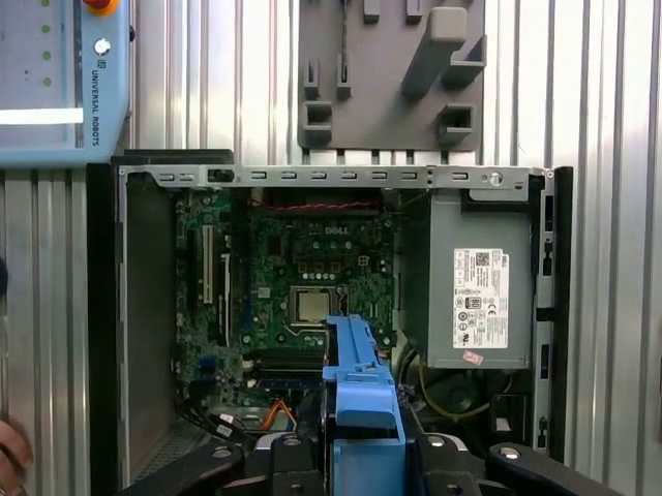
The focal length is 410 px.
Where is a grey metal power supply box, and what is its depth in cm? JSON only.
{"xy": [476, 285], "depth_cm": 31.5}
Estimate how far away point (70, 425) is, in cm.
48.7
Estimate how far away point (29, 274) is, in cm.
47.9
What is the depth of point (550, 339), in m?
0.306
